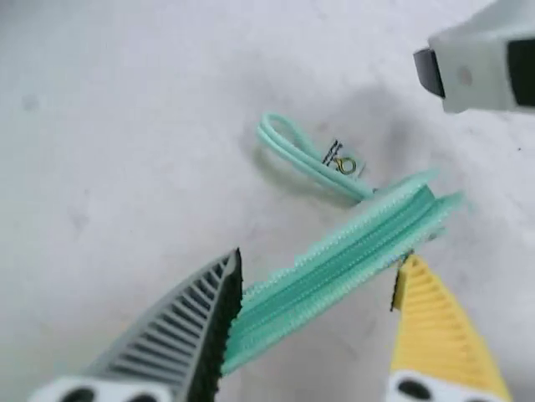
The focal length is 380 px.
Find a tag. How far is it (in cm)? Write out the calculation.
Location: (338, 159)
Edges: (327, 150), (363, 168)
Span in the image = sqrt((363 - 327)^2 + (168 - 150)^2) = 40 px
Actual span ≈ 2.9 cm
Depth = focal length * actual span / span in the image = 380 * 2.9 / 40 = 27.6 cm
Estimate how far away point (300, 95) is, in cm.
29.0
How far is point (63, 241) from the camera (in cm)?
26.7
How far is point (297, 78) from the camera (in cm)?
29.5
